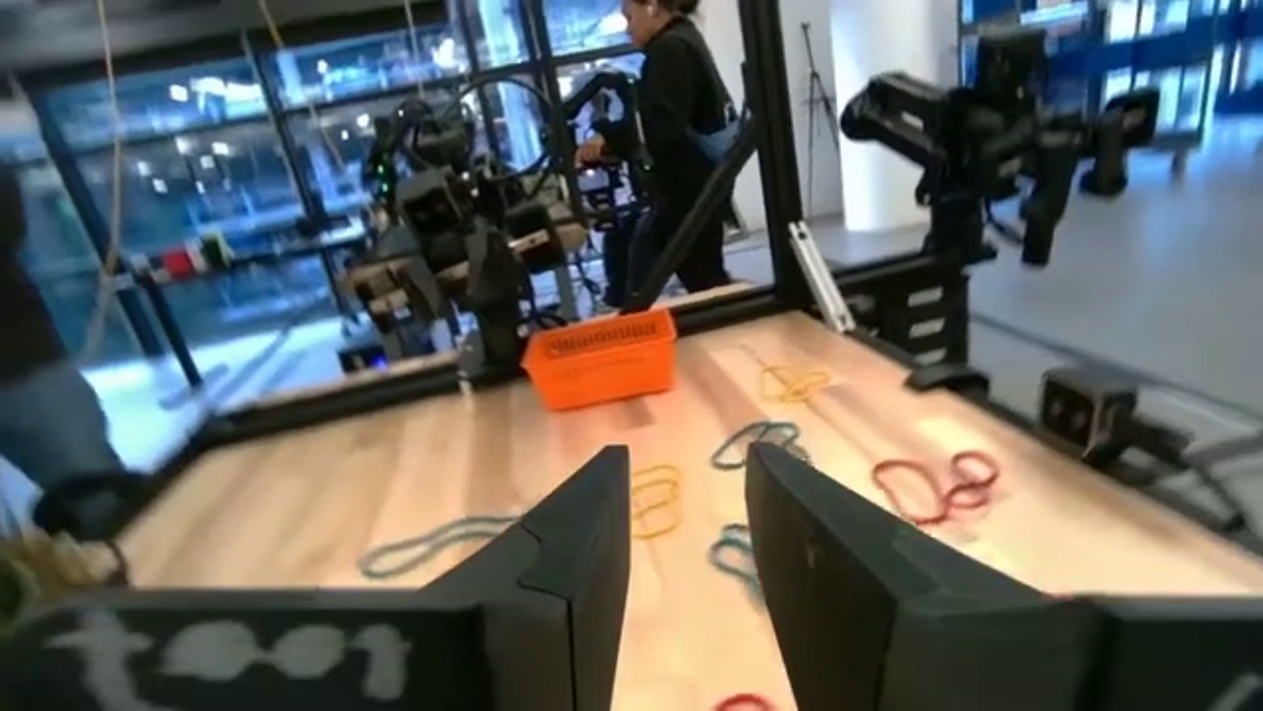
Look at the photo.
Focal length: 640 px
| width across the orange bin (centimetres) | 14.2 |
